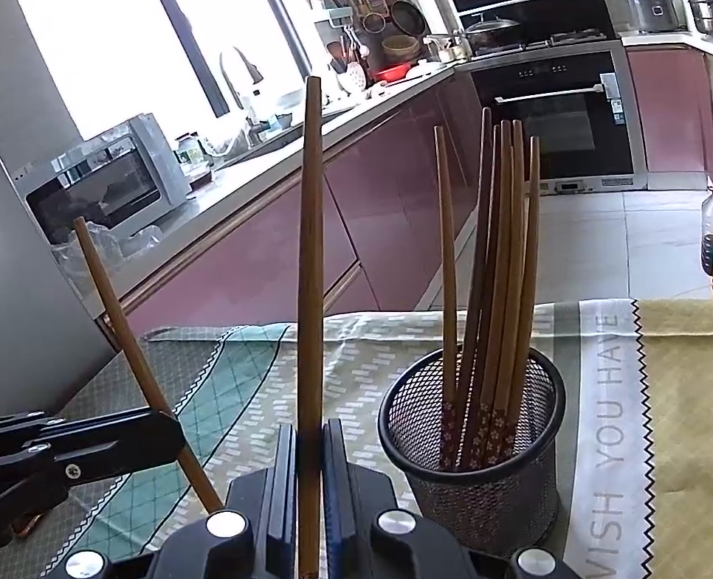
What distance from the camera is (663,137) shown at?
5.809 ft

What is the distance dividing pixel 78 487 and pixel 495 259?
44.0 centimetres

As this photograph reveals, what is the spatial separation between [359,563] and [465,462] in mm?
161

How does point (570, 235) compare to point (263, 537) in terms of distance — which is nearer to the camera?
point (263, 537)

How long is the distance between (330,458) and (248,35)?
228.3cm

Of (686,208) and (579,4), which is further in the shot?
(579,4)

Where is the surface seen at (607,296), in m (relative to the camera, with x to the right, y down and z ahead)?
(0.904, 0.007, 1.448)

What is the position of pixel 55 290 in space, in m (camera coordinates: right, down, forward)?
(-0.422, -0.007, 0.539)

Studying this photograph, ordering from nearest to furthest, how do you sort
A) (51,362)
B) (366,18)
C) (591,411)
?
(591,411) < (51,362) < (366,18)

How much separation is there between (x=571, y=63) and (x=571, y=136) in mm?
386

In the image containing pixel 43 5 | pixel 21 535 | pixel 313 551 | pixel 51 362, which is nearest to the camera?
pixel 313 551

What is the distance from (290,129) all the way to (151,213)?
922 millimetres

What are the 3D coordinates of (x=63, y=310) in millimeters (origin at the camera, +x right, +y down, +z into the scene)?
(-415, 23, 548)

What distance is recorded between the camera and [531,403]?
0.677ft

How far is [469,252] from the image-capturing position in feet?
6.64

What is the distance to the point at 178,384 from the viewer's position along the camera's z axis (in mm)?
483

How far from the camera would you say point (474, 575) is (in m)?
0.07

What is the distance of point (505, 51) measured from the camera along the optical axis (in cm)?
198.3

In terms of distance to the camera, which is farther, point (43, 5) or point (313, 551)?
point (43, 5)

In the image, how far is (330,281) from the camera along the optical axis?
120.3cm

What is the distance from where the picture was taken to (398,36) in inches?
96.09

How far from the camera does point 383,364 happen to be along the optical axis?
1.284ft

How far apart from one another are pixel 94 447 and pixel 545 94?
2.34 meters
